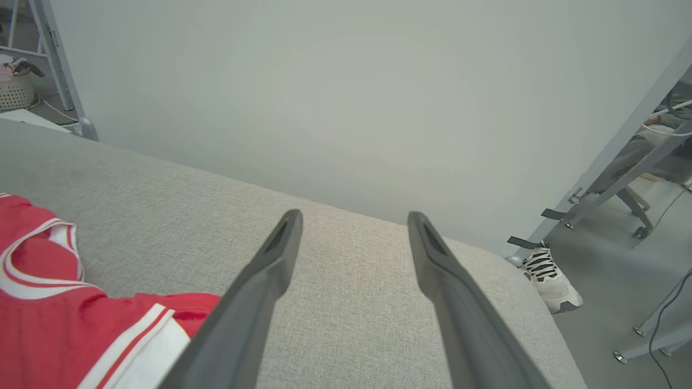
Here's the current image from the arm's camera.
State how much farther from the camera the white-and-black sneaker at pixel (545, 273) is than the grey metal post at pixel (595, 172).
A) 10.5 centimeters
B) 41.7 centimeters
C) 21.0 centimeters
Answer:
C
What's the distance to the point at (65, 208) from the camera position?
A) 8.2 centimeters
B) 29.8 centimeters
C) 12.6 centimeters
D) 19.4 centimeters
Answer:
B
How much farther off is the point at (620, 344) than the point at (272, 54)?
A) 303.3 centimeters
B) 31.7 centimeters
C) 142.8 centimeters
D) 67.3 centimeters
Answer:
B
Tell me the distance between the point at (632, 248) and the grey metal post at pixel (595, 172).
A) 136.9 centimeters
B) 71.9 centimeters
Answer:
A
